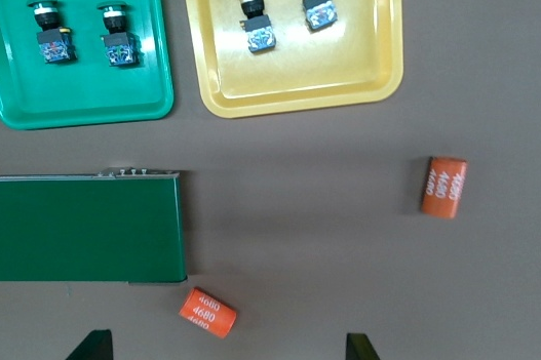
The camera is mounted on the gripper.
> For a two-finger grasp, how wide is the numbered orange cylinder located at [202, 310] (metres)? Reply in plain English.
The width across the numbered orange cylinder located at [202, 310] works out to 0.049 metres.
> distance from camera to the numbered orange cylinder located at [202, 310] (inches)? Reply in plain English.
Seen from the camera, the numbered orange cylinder located at [202, 310] lies at a depth of 24.3 inches.
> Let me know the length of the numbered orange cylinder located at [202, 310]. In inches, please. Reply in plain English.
The span of the numbered orange cylinder located at [202, 310] along its longest direction is 3.2 inches.
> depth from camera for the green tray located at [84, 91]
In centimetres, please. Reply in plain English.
Looking through the camera, the green tray located at [84, 91] is about 56.2 centimetres away.
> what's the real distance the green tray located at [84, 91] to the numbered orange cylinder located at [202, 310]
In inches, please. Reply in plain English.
Between the green tray located at [84, 91] and the numbered orange cylinder located at [202, 310], the distance is 14.5 inches.
